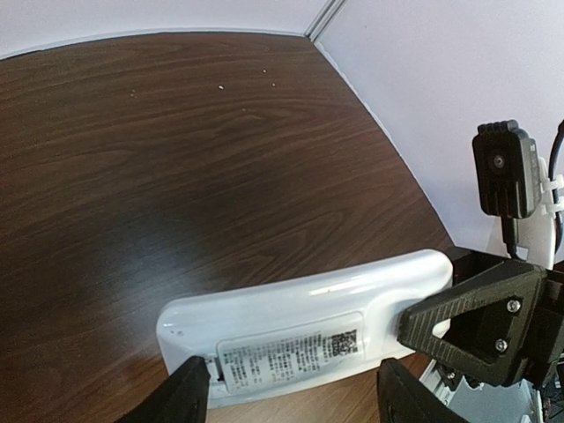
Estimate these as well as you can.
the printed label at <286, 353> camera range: 10.0 centimetres
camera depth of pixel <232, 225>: 33.7 centimetres
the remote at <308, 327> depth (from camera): 10.2 centimetres
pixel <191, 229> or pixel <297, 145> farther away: pixel <297, 145>
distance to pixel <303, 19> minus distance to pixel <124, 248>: 35.0 centimetres
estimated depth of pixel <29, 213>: 22.4 centimetres
